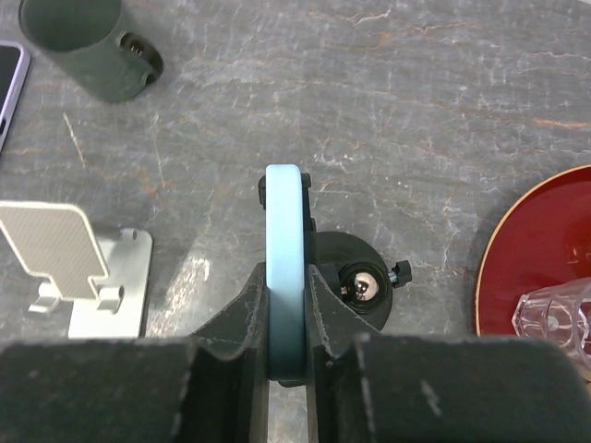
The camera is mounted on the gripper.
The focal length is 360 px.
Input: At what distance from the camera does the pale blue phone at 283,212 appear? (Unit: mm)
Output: I'd estimate 124 mm.
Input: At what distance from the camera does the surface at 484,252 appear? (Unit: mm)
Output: I'd estimate 323 mm.
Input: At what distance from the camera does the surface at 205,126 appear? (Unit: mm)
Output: I'd estimate 380 mm.
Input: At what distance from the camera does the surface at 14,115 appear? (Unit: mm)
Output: I'd estimate 387 mm.
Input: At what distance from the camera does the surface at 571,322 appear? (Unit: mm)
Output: I'd estimate 256 mm.
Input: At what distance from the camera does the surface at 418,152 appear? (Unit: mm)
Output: I'd estimate 371 mm.
